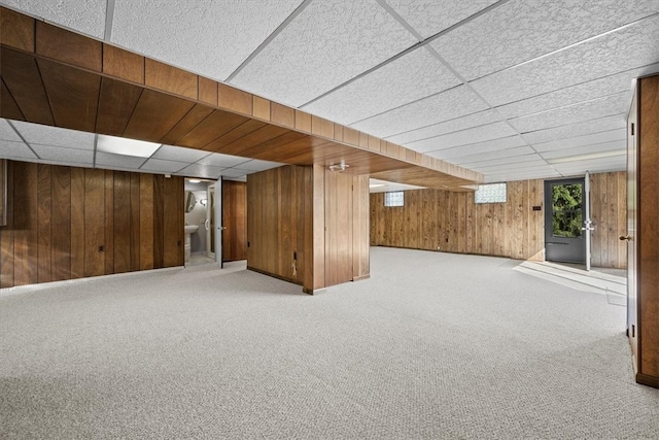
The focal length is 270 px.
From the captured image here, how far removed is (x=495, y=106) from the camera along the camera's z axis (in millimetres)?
2400

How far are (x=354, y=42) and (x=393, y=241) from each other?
8.90m

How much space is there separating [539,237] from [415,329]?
6152mm

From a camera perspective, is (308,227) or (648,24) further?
(308,227)

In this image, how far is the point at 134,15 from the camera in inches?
49.9

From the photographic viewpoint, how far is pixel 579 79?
1940 millimetres

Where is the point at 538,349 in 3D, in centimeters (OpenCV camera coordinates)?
(173, 108, 227)

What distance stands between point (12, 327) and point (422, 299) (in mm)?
4571

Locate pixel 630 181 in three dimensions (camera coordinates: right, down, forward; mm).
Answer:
(2402, -304, 2174)

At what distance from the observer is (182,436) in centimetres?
138

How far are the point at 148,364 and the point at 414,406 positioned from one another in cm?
193

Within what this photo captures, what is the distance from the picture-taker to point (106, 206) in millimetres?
5234

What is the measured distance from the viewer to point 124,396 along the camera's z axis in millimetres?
1694

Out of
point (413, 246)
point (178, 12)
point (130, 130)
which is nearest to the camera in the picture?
point (178, 12)

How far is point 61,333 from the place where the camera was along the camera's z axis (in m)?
2.62

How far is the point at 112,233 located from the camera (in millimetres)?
5305

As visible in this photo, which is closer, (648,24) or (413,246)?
(648,24)

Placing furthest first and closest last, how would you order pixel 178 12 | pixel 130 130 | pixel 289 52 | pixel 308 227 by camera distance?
pixel 308 227 → pixel 130 130 → pixel 289 52 → pixel 178 12

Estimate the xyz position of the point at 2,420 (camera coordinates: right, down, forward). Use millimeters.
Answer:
(-1778, 1092, 1482)

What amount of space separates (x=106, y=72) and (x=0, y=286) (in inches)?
203

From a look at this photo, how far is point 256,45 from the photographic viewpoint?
4.99ft

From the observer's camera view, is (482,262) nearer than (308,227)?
No

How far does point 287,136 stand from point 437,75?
1.38 m
